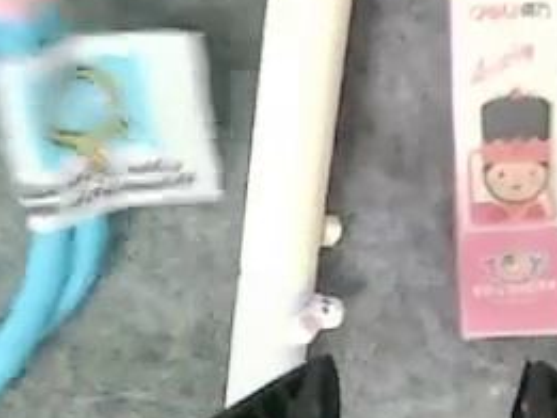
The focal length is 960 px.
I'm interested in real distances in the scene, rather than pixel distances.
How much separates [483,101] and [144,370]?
0.07m

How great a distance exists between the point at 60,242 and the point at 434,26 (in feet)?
0.22

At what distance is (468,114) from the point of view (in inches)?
5.21

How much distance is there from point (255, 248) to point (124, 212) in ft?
0.08

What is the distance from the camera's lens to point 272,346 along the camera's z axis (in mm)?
150

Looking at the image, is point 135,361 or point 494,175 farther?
point 135,361

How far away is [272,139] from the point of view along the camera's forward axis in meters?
0.14

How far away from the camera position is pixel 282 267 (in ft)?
0.48

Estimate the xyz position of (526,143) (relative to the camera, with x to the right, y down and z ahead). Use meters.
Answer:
(0.035, -0.009, 0.132)

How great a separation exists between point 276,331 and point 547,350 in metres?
0.05

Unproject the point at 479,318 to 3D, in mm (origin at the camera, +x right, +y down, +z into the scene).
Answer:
(30, 16, 140)

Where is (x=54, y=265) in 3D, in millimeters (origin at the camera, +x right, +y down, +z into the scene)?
(-35, 9, 159)

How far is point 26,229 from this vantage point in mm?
161

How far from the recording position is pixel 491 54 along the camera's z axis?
0.13 meters

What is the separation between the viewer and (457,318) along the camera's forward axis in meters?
0.16

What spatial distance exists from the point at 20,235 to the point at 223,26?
47 millimetres

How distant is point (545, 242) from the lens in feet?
0.45

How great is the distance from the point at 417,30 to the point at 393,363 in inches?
2.16

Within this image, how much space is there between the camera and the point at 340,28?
13.8 centimetres
